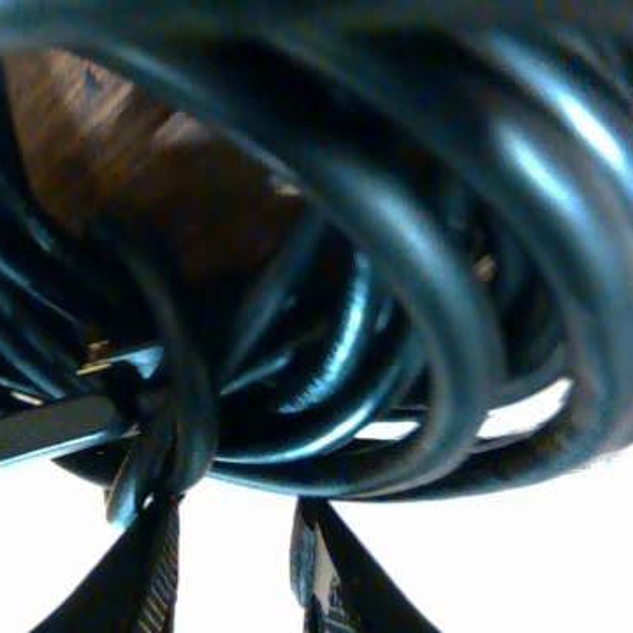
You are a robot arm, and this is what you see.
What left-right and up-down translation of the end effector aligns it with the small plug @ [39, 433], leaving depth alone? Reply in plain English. The alignment correction needed for the small plug @ [39, 433] in the tool frame is 3.5 centimetres left and 1.2 centimetres up.
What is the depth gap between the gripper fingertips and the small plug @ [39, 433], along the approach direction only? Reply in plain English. Along where the gripper points, the separation between its tips and the small plug @ [39, 433] is 0.8 centimetres.
